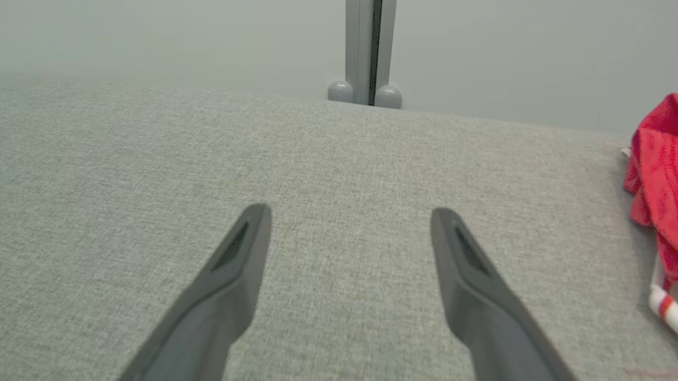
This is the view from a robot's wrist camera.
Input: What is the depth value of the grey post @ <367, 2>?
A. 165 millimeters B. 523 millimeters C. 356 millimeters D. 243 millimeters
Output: B. 523 millimeters
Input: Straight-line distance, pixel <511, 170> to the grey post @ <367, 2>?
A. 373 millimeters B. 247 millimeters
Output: A. 373 millimeters
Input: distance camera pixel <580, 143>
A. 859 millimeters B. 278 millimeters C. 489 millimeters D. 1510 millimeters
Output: B. 278 millimeters
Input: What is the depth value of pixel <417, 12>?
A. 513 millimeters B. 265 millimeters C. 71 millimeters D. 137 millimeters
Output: A. 513 millimeters
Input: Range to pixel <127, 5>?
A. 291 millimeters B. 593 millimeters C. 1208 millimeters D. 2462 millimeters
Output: B. 593 millimeters
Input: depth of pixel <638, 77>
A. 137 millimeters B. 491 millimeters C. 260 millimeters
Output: B. 491 millimeters
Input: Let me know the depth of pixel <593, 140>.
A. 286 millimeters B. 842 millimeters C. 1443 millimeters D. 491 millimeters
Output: A. 286 millimeters
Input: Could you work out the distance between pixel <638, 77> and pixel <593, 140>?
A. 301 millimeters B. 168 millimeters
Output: A. 301 millimeters
